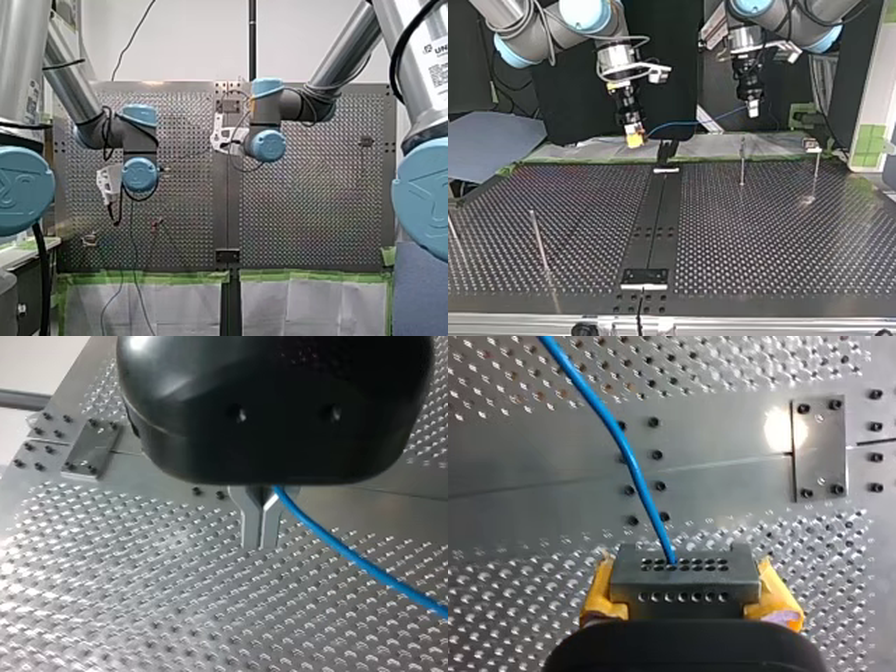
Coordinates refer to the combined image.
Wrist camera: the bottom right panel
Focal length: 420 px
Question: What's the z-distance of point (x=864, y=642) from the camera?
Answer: 0.448 metres

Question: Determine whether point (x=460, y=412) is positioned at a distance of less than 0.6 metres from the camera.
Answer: yep

